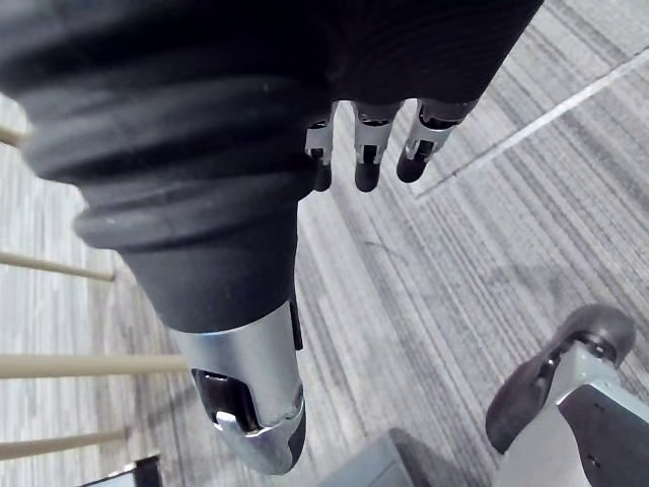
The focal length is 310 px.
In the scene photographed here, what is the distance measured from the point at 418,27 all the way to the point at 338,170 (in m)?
0.49

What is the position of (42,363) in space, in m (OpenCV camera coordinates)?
(-0.314, 0.126, 0.349)

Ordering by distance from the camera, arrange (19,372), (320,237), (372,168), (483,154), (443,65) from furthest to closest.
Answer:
(320,237), (483,154), (19,372), (372,168), (443,65)

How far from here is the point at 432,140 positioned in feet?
0.47

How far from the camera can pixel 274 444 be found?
0.267 feet

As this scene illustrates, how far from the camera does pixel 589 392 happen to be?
0.319 feet

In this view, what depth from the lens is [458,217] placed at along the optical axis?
42.6 cm

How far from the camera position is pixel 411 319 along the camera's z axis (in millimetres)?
434

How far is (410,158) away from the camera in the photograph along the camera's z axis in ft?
0.54

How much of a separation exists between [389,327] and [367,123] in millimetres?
361

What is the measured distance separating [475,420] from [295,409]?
0.39 metres

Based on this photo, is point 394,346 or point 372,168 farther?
point 394,346

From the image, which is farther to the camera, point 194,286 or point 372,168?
point 372,168

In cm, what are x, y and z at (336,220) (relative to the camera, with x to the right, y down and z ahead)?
(3.6, -5.9, 53.0)

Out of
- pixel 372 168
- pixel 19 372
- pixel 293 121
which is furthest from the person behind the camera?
pixel 19 372

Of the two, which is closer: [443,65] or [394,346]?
[443,65]

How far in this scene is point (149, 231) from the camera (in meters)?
0.05

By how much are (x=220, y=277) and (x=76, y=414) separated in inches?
44.90

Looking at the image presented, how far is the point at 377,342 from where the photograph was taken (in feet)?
1.48

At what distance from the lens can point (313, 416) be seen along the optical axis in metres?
0.48

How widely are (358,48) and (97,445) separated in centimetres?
106.8

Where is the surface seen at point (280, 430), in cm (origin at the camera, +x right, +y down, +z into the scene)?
(-0.9, 4.7, 8.1)

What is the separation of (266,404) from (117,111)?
0.219 feet
